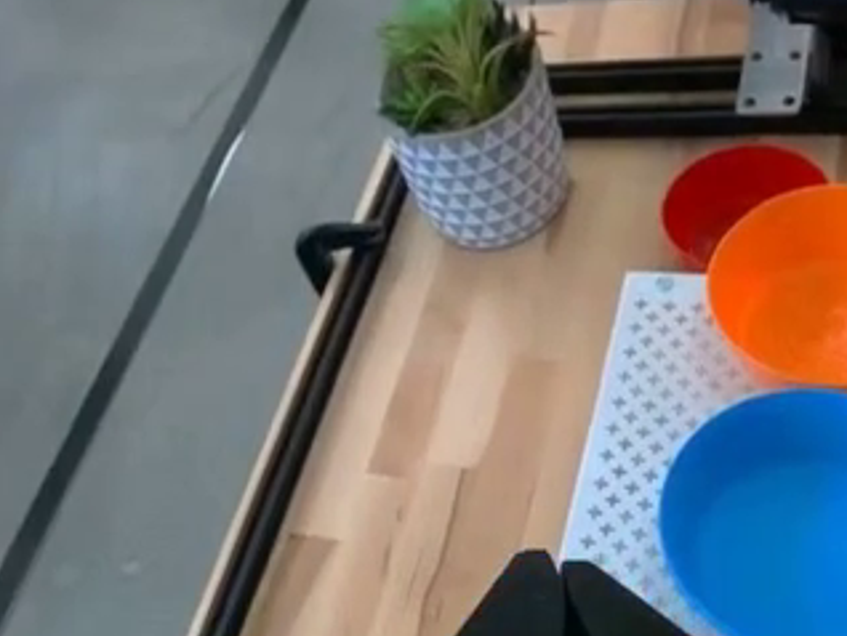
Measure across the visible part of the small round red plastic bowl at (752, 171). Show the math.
Physical size ≈ 11.0 cm
Opposite edges: (668, 238), (789, 149)
Apparent size = √((789 - 668)² + (238 - 149)²) = 150 px
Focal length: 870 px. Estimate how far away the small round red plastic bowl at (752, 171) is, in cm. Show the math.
Depth = focal length · physical size / apparent size = 870 · 11.0 / 150 = 63.8 cm
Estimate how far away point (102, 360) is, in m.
2.026
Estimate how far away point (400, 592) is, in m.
0.586
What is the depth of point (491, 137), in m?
0.615
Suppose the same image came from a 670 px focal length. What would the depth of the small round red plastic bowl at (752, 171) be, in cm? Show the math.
Depth = focal length · physical size / apparent size = 670 · 11.0 / 150 = 49.1 cm
